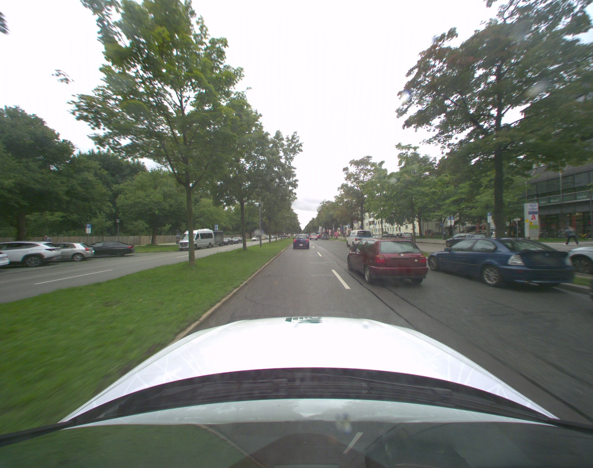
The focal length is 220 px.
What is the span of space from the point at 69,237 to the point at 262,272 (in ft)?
127

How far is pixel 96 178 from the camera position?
20226mm

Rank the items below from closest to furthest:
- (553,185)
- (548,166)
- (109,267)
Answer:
(548,166) < (109,267) < (553,185)

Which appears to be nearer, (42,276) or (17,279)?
(17,279)

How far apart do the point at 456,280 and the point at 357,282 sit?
10.7 feet

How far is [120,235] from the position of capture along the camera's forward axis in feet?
137

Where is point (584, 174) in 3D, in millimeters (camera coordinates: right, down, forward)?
(31787, -6412, 24876)

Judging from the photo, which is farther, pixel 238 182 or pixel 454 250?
pixel 238 182

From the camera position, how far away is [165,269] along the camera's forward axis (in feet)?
29.1

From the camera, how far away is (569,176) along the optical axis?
26117 mm

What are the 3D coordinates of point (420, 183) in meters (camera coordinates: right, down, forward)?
(8.97, -3.63, 16.62)

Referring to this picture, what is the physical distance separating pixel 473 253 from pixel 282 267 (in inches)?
280

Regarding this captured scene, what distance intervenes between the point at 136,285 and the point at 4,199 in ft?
60.6

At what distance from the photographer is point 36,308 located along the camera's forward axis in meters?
4.08

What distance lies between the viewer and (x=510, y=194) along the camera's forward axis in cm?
2444

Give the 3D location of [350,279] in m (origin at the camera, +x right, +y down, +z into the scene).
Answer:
(1.68, 1.54, 7.43)

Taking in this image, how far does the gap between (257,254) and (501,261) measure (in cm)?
1193

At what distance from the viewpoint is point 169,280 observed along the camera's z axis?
253 inches

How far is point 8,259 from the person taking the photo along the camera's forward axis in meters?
12.7

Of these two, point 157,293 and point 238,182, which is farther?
point 238,182

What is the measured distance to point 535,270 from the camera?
5.69 meters

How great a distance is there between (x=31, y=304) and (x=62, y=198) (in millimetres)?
17861

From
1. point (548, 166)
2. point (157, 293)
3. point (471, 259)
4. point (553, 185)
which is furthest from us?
point (553, 185)
